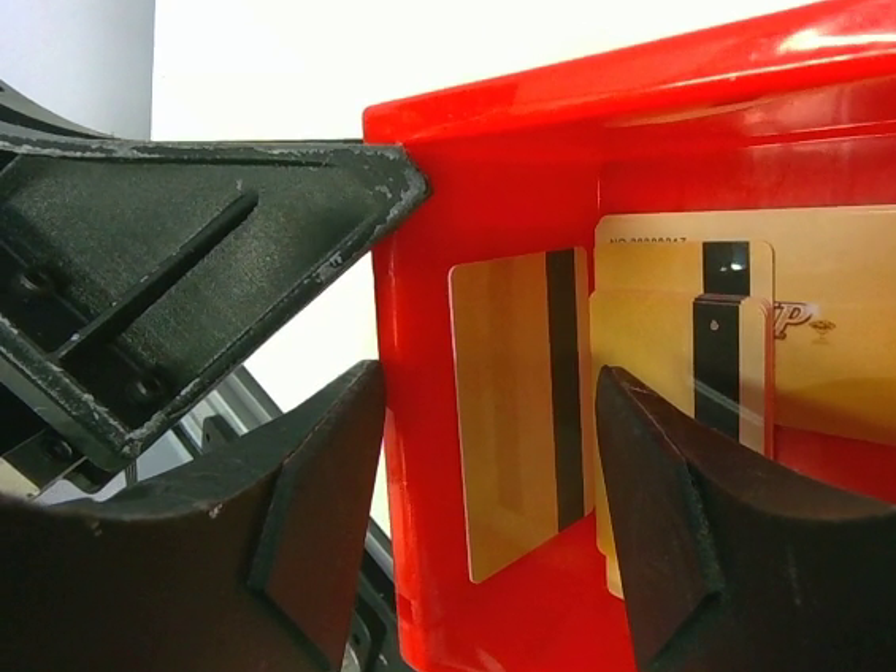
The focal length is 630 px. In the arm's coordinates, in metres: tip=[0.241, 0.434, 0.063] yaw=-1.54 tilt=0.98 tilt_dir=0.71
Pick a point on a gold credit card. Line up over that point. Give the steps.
Gold credit card: at (692, 347)
Spot straight below the gripper: (627, 337)
Offset right in the picture ≈ 0.020 m
Offset up in the picture ≈ 0.000 m
Picture right, in the arm's axes = (cos(yaw), sin(yaw)) = (cos(-1.54), sin(-1.54)) = (0.031, -1.000)
Picture up, in the arm's axes = (-sin(yaw), cos(yaw)) = (1.000, 0.031)
Move = offset right · picture right + offset up · picture up = 0.020 · (0.031, -1.000) + 0.000 · (1.000, 0.031) = (0.001, -0.020) m
Target = tip + move = (0.241, 0.434) + (0.001, -0.020) = (0.242, 0.414) m
Distance to move = √(0.001² + (-0.020)²) = 0.02002 m
Lined up before the move (within 0.02 m)? 0.02002 ≥ 0.02, so no
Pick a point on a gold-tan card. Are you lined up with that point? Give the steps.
Gold-tan card: at (519, 308)
Spot straight below the gripper: (627, 337)
Offset right in the picture ≈ -0.013 m
Offset up in the picture ≈ 0.012 m
Picture right, in the arm's axes = (cos(yaw), sin(yaw)) = (cos(-1.54), sin(-1.54)) = (0.031, -1.000)
Picture up, in the arm's axes = (-sin(yaw), cos(yaw)) = (1.000, 0.031)
Move = offset right · picture right + offset up · picture up = -0.013 · (0.031, -1.000) + 0.012 · (1.000, 0.031) = (0.012, 0.013) m
Target = tip + move = (0.241, 0.434) + (0.012, 0.013) = (0.253, 0.447) m
Distance to move = √(0.012² + 0.013²) = 0.018 m
Lined up (within 0.02 m)? 0.018 < 0.02, so yes
